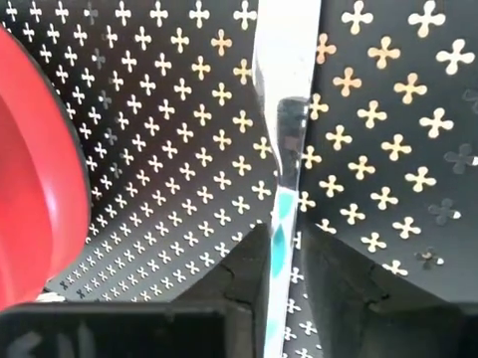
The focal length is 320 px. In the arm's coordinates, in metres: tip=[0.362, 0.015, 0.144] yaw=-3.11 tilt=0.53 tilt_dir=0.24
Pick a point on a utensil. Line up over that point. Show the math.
Utensil: pixel (283, 160)
Where the gripper would land: (286, 233)
Gap right in the image ≈ -0.003 m
Gap up in the image ≈ 0.025 m
Image right, in the arm's axes = (cos(yaw), sin(yaw)) = (cos(-3.11), sin(-3.11)) = (-1.000, -0.032)
Image up, in the arm's axes = (-sin(yaw), cos(yaw)) = (0.032, -1.000)
Move = gap right × image right + gap up × image up = -0.003 × (-1.000, -0.032) + 0.025 × (0.032, -1.000) = (0.004, -0.025) m
New position = tip + move = (0.362, 0.015) + (0.004, -0.025) = (0.366, -0.010) m
Distance to move = √(0.004² + (-0.025)²) = 0.025 m
Lined up to begin with (within 0.02 m)? 0.025 ≥ 0.02, so no
